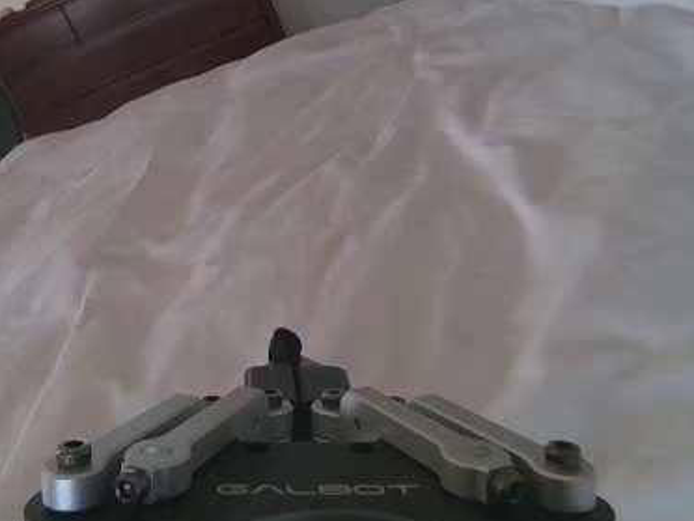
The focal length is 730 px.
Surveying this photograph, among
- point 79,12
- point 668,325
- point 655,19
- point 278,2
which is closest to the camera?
point 668,325

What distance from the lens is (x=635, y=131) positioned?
0.544 meters

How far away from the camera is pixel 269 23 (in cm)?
271.0

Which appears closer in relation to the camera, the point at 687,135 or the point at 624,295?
the point at 624,295

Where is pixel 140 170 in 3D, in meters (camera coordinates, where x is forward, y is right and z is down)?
(0.930, -0.269, -0.116)

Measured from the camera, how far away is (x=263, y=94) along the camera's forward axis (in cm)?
108.3

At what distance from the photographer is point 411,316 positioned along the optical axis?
1.510 ft

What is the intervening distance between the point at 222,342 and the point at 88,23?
2516mm

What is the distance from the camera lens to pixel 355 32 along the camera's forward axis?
127.0 centimetres

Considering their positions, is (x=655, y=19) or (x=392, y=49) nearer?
(x=655, y=19)

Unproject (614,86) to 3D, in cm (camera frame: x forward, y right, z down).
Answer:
(62.1, 21.8, -14.3)

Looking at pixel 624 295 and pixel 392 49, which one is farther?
pixel 392 49

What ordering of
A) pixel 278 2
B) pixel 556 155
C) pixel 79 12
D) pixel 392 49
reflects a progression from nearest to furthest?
pixel 556 155 → pixel 392 49 → pixel 79 12 → pixel 278 2

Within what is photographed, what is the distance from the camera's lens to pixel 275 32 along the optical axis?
8.962 feet

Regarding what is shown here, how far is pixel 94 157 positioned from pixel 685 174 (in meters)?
0.877

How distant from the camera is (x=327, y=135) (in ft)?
2.696

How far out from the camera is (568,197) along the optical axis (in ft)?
1.657

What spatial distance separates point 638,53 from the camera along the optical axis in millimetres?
655

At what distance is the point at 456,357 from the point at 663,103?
0.282 meters

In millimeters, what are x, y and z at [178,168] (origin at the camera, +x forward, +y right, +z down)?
(898, -212, -114)

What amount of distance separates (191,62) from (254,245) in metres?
2.313

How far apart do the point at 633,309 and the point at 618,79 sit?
0.987 feet

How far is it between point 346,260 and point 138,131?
2.300 feet
